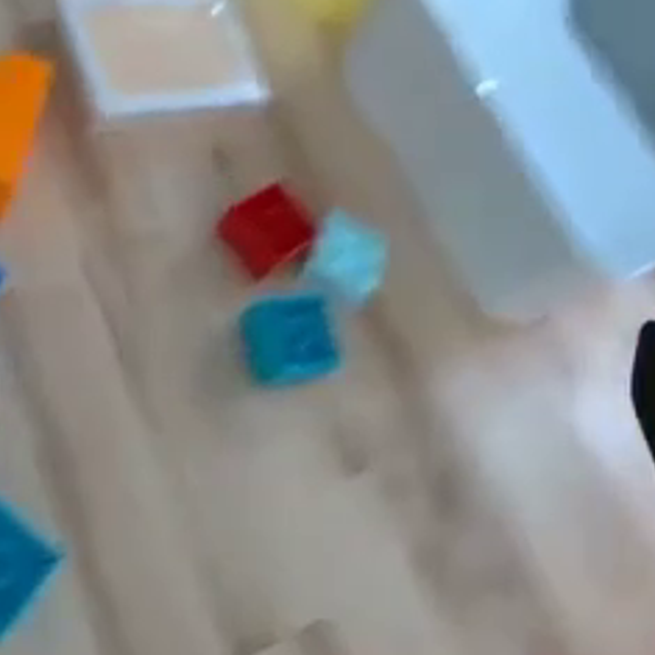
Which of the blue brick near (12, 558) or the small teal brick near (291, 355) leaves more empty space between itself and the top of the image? the blue brick
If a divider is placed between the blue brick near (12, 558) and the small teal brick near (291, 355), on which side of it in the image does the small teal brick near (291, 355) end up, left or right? right
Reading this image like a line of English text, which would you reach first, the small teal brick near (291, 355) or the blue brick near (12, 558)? the blue brick
